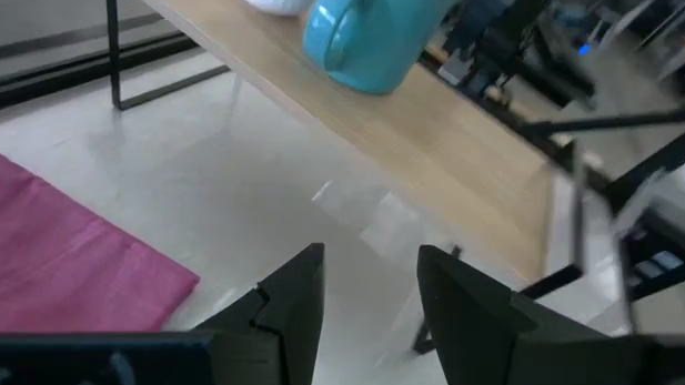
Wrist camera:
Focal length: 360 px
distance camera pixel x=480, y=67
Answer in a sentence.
From the viewpoint of this photo, pixel x=480, y=67 is 728 millimeters away.
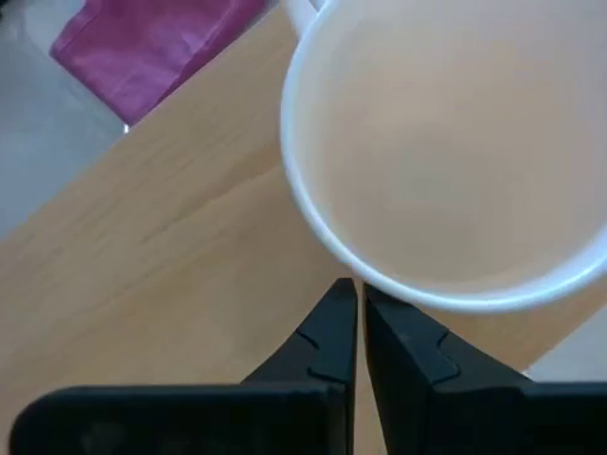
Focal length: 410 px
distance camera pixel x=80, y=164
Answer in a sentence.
From the viewpoint of this photo, pixel x=80, y=164 is 373 millimeters away.
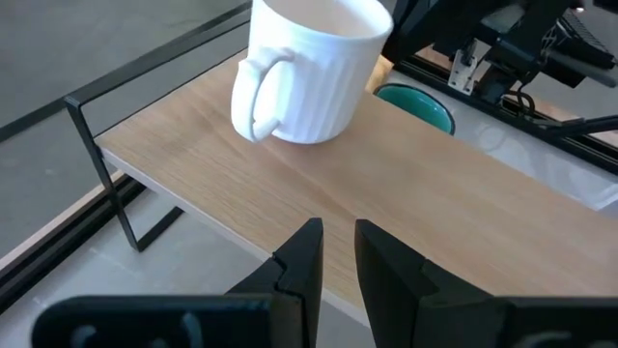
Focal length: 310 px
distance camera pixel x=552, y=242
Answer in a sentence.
From the viewpoint of this photo, pixel x=552, y=242 is 248 millimeters away.
